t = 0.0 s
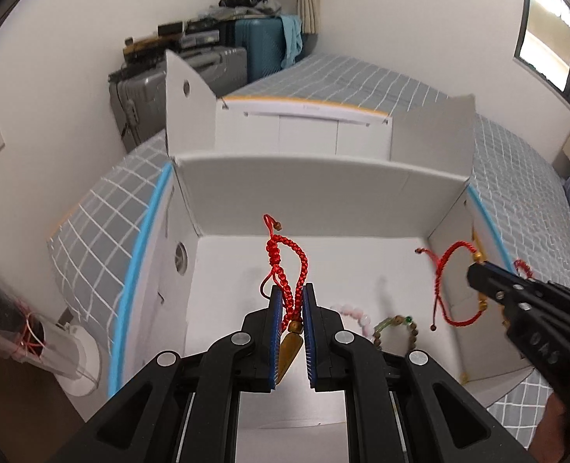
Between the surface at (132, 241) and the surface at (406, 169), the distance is 34.4 cm.
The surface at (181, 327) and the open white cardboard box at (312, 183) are 19.7 cm apart.
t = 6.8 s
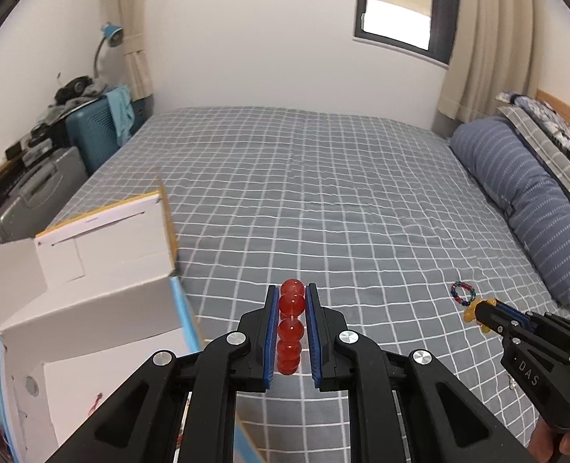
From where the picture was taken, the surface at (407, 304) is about 35.8 cm away.
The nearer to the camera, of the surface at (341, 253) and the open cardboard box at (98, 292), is the open cardboard box at (98, 292).
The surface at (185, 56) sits 82.9 cm from the camera.
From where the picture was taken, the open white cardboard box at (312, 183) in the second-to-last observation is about 23.3 cm away.
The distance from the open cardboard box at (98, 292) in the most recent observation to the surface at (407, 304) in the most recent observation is 45.4 cm.
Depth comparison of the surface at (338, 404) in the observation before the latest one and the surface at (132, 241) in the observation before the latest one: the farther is the surface at (132, 241) in the observation before the latest one.
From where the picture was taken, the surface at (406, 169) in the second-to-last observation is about 21.8 cm away.
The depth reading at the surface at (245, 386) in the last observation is 6.1 cm.
